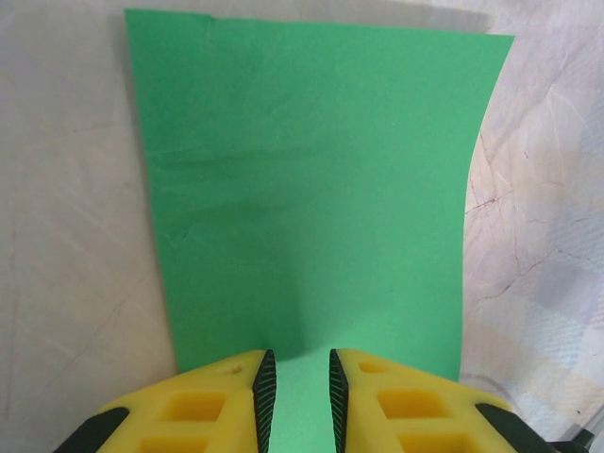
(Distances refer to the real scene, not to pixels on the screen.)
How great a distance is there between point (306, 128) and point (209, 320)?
0.046 metres

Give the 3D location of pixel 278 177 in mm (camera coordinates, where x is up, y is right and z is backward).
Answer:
(11, -4, -80)

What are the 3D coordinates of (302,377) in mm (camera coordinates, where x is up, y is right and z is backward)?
(-42, 2, -104)

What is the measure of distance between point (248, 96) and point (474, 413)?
0.068 metres

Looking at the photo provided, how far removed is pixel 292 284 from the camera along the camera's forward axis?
0.091 meters

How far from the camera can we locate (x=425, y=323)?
13.5cm

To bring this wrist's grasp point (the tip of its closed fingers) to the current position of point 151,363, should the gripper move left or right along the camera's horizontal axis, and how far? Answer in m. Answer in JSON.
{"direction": "left", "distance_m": 0.030}

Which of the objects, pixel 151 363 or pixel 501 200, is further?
pixel 501 200

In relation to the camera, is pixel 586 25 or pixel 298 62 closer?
pixel 298 62

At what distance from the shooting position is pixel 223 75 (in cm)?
6.5

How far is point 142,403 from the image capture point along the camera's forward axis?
2.57 inches

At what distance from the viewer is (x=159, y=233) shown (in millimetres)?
67

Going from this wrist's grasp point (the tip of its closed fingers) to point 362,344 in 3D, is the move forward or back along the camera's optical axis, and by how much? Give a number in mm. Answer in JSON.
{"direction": "forward", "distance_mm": 23}

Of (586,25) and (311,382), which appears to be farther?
(586,25)

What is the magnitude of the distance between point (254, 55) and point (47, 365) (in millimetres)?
65

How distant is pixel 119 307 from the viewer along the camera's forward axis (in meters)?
0.067

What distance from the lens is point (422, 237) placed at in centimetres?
11.7

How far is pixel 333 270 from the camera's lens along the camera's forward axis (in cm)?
9.8

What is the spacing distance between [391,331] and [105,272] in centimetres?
9.2

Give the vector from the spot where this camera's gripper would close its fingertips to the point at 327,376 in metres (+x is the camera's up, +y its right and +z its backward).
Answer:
(-0.009, 0.008, -0.018)

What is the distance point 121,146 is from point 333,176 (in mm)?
47

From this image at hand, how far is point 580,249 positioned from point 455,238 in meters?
0.139

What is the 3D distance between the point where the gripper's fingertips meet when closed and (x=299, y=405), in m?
0.022

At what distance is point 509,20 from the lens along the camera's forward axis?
107mm

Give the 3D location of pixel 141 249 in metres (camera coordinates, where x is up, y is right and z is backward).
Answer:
(-0.004, -0.028, -0.066)

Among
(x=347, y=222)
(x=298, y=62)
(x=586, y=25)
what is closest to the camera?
(x=298, y=62)

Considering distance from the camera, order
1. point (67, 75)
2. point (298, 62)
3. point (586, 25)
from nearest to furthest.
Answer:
point (67, 75) → point (298, 62) → point (586, 25)
